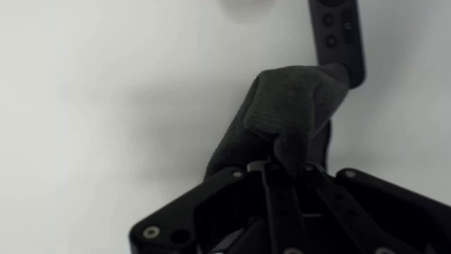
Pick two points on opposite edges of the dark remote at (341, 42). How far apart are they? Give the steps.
Physical size ≈ 4.6 cm
Opposite edges: (316, 46), (361, 40)
Apparent size = √((361 - 316)² + (46 - 40)²) = 45 px
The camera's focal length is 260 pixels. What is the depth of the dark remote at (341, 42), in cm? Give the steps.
Distance = focal length × physical size / apparent size = 260 × 4.6 / 45 = 26.6 cm
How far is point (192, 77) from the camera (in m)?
0.234
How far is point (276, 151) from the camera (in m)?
0.132
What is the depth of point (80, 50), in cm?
21.5
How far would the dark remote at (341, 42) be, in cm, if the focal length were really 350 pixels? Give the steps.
Distance = focal length × physical size / apparent size = 350 × 4.6 / 45 = 35.8 cm
